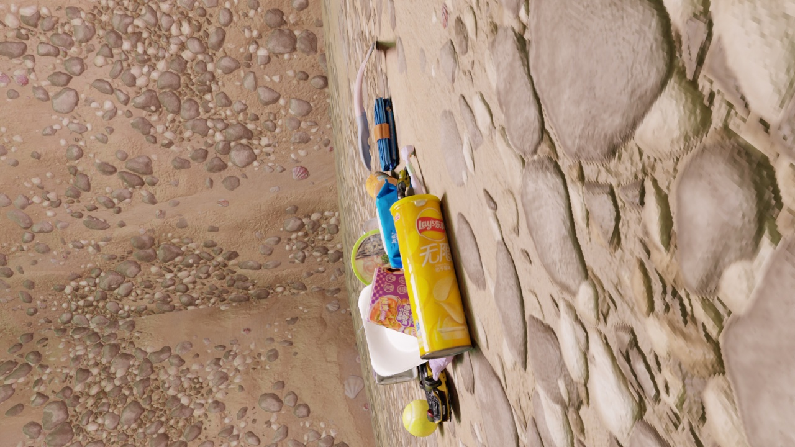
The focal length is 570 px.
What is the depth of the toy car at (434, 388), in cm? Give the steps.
Edges: (428, 362), (438, 423)
Physical size parallel to the image plane ≈ 10.1 cm
Size in the image = √((438 − 428)² + (423 − 362)²) = 62 px
Distance = focal length × physical size ÷ size in the image = 570 × 10.1 ÷ 62 = 92.9 cm
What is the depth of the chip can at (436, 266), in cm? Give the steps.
Edges: (414, 194), (447, 356)
Physical size parallel to the image plane ≈ 22.2 cm
Size in the image = √((447 − 414)² + (356 − 194)²) = 165 px
Distance = focal length × physical size ÷ size in the image = 570 × 22.2 ÷ 165 = 76.7 cm
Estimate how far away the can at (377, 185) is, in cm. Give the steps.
Edges: (368, 194), (396, 178)
Physical size parallel to the image plane ≈ 6.4 cm
Size in the image = √((396 − 368)² + (194 − 178)²) = 32 px
Distance = focal length × physical size ÷ size in the image = 570 × 6.4 ÷ 32 = 114.0 cm
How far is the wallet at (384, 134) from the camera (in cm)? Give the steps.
Edges: (381, 97), (388, 171)
Physical size parallel to the image plane ≈ 14.7 cm
Size in the image = √((388 − 381)² + (171 − 97)²) = 74 px
Distance = focal length × physical size ÷ size in the image = 570 × 14.7 ÷ 74 = 113.2 cm
